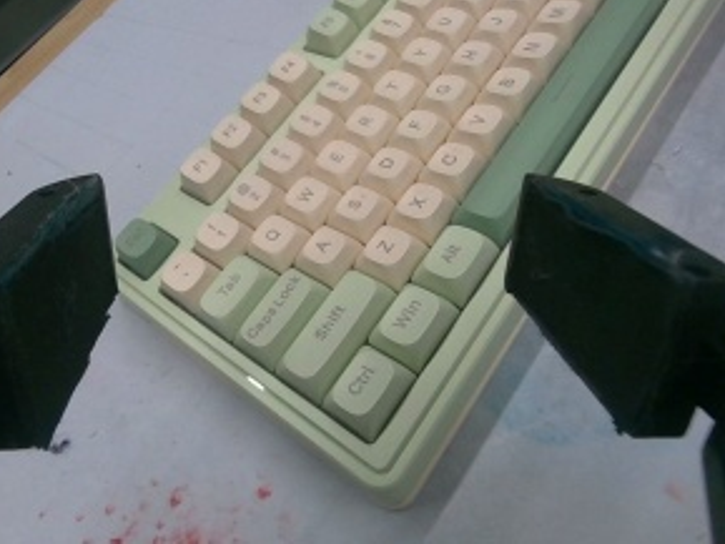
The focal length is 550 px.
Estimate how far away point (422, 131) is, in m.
0.19
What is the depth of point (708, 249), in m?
0.16
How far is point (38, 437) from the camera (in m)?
0.08
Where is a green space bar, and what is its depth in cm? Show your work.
Position in the image: (535, 146)
Edge pixels: (540, 94), (583, 125)
Span in the image = √((583 - 540)² + (125 - 94)²) = 53 px
True span ≈ 1.7 cm
Depth = focal length × true span / span in the image = 550 × 1.7 / 53 = 17.6 cm
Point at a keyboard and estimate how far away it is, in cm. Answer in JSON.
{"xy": [477, 71], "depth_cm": 19.9}
